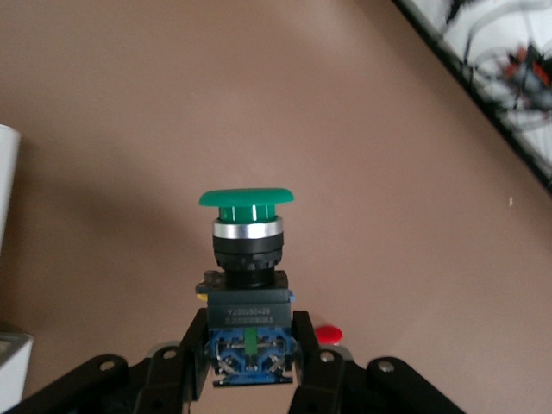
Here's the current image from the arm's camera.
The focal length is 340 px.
the surface at <339, 47> range from camera ... 43.8 cm.
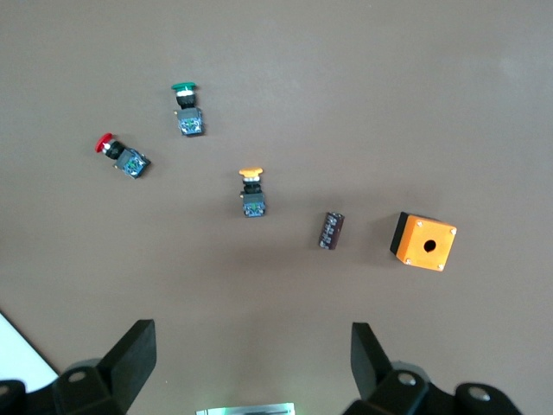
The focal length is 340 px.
the surface at <448, 326> range from camera ... 65.3 cm.
